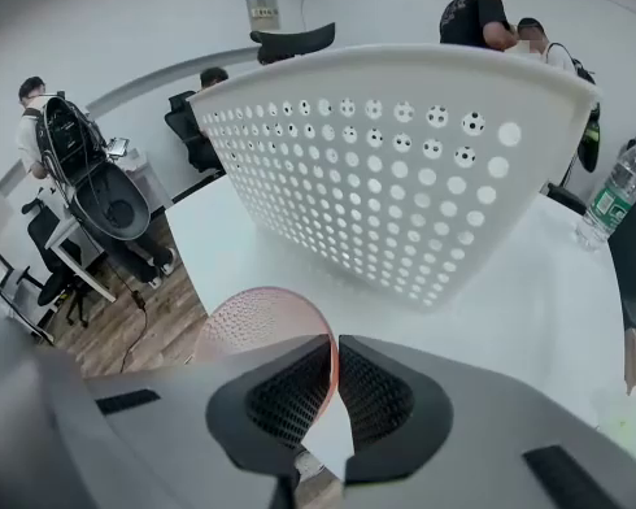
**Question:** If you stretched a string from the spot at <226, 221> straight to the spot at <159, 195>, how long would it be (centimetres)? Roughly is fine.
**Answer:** Close to 144 cm.

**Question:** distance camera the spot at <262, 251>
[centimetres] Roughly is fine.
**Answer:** Maybe 31 cm.

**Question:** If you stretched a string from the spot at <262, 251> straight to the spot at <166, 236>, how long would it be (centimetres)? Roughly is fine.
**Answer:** 201 cm or so.

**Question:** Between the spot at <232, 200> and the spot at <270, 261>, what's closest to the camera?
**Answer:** Looks like the spot at <270, 261>.

